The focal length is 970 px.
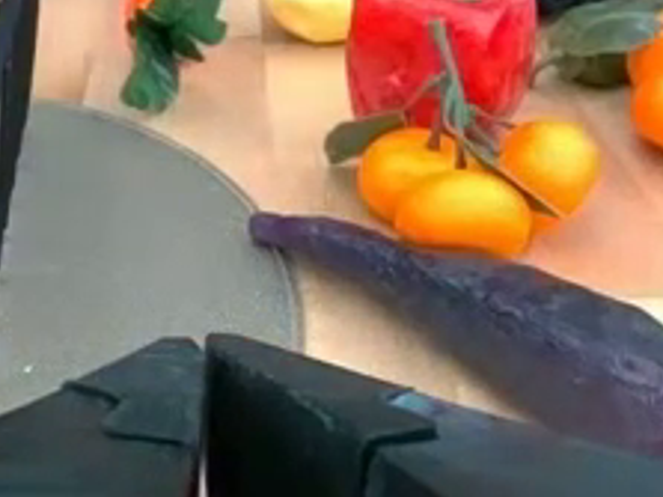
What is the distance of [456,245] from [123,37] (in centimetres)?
27.2

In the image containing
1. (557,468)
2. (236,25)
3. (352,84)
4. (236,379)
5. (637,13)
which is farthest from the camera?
(236,25)

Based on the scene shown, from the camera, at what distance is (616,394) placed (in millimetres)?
285

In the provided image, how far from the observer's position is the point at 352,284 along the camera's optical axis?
0.359 m

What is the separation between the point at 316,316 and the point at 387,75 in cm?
11.3

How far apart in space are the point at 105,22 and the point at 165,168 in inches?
7.19

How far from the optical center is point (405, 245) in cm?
37.5

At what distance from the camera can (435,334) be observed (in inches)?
13.27

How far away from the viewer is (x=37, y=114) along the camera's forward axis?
0.461m

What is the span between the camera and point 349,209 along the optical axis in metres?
0.404

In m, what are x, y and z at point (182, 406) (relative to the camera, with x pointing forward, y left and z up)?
(0.074, 0.011, -0.012)

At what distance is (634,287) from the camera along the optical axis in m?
0.368

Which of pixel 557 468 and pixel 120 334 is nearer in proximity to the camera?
pixel 557 468

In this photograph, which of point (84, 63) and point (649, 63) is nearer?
point (649, 63)

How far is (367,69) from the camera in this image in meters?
0.406

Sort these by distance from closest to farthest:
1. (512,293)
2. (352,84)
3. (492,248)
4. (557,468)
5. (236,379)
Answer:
(557,468) < (236,379) < (512,293) < (492,248) < (352,84)

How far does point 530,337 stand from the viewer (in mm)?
304

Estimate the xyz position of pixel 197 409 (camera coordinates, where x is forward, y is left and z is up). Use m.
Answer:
(0.074, 0.010, -0.012)

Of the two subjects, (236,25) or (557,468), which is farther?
(236,25)

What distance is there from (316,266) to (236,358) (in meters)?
0.276

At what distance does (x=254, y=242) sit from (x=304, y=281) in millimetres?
31

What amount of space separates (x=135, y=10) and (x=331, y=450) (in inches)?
19.17

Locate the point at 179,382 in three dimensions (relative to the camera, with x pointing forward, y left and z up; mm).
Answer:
(81, 13, -11)
